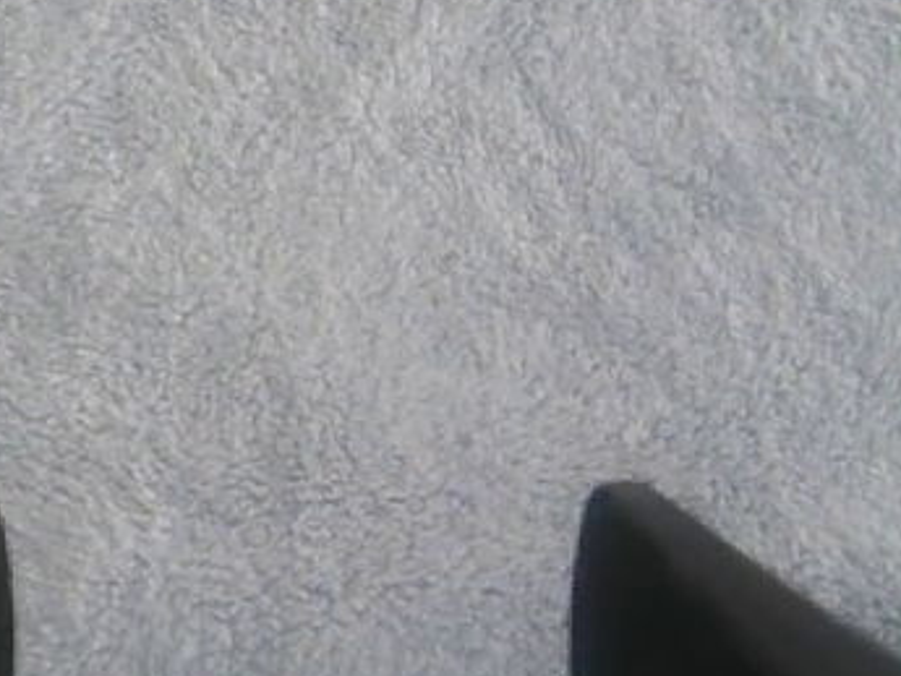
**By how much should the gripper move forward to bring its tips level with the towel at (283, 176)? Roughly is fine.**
I'd say 17 centimeters.

